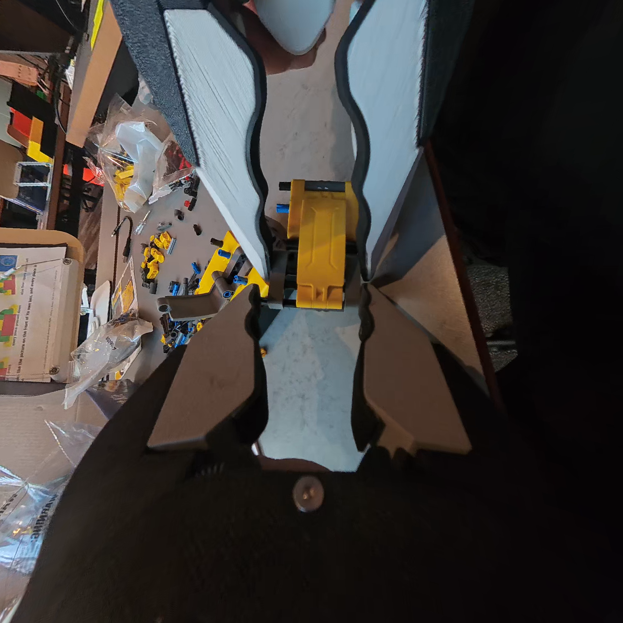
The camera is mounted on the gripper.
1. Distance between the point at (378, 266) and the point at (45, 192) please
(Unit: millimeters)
2299 mm
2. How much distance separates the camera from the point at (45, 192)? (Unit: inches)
62.5 in
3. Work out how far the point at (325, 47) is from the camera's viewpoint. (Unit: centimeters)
19.8 cm
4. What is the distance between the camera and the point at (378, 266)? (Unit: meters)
0.150 m
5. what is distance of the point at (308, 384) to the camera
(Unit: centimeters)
17.4 cm
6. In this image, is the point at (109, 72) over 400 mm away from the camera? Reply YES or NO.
YES
